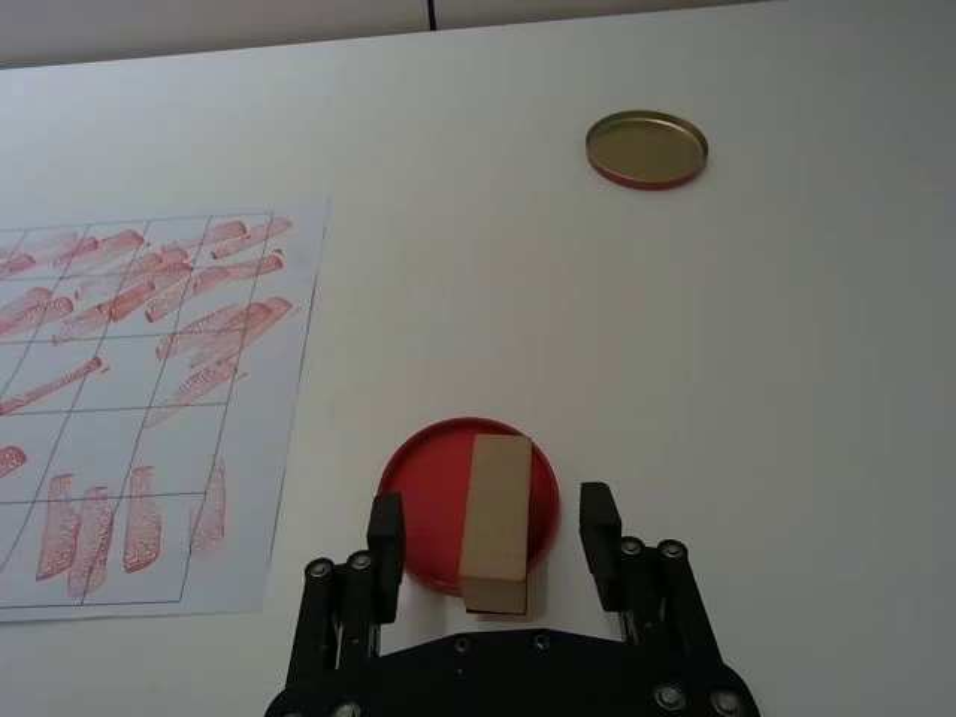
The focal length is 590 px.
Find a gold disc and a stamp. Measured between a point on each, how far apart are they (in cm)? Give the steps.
Gold disc: pixel (644, 147), depth ~ 32.9 cm
Stamp: pixel (499, 514), depth ~ 17.8 cm
Difference across the image ~ 18.8 cm
Depth difference = 32.9 - 17.8 = 15.1 cm
Total distance = sqrt(difference across the image**2 + depth difference**2) = sqrt(18.8**2 + 15.1**2) = 24.1 cm
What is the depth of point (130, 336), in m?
0.269
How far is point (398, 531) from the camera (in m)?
0.160
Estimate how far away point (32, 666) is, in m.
0.193
